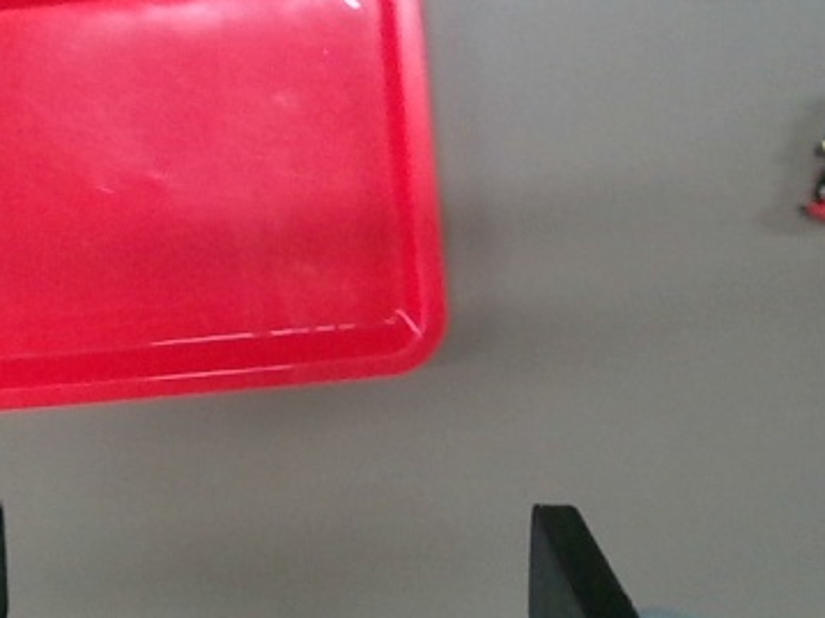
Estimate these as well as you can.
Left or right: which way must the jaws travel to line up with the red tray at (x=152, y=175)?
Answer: left
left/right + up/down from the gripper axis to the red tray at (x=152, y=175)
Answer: left 9.7 cm, up 3.5 cm
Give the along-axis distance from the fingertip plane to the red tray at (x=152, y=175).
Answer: 38.7 cm
